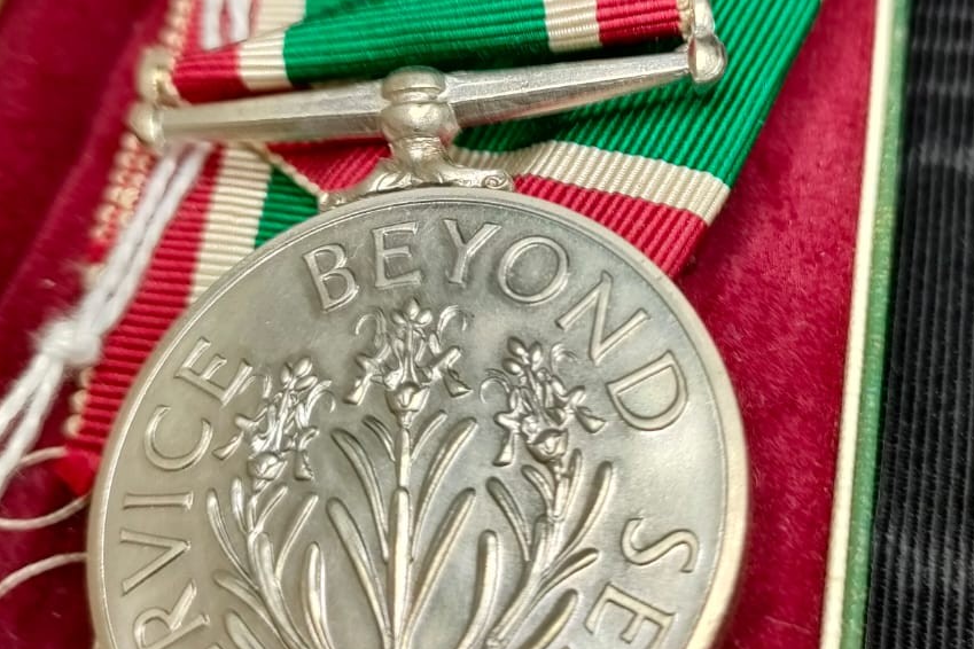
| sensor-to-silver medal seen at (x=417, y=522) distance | 11.3cm |
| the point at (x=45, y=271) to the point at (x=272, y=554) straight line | 2.8cm |
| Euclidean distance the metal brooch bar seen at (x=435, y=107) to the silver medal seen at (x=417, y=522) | 2.5cm |
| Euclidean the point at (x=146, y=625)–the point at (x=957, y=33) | 6.9cm |
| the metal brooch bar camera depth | 12.4cm |
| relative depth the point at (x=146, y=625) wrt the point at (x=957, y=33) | -3.7cm |
